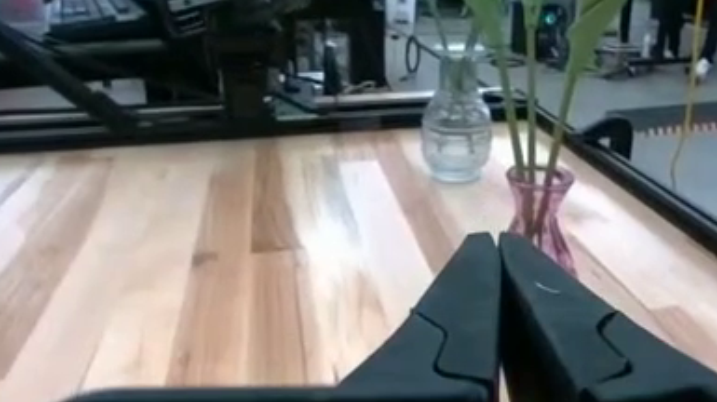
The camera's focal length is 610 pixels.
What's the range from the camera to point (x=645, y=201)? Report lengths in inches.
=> 21.4
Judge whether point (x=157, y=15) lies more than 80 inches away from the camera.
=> no
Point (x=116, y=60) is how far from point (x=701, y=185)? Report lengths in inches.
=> 105.7
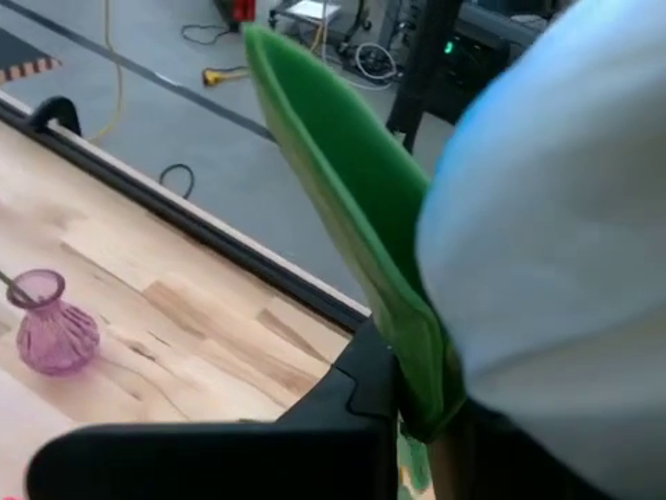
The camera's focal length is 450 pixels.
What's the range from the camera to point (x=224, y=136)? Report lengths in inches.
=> 87.7
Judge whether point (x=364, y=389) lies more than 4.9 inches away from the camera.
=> no
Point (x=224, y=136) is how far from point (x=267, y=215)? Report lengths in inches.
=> 22.6
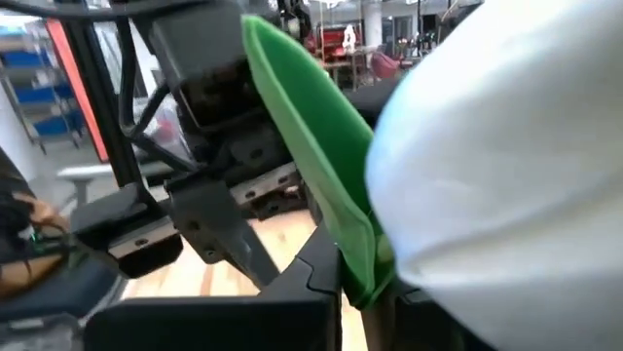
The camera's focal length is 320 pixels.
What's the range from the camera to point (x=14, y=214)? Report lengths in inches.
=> 23.2
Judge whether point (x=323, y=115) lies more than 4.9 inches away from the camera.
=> no
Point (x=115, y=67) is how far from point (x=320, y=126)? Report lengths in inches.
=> 25.1
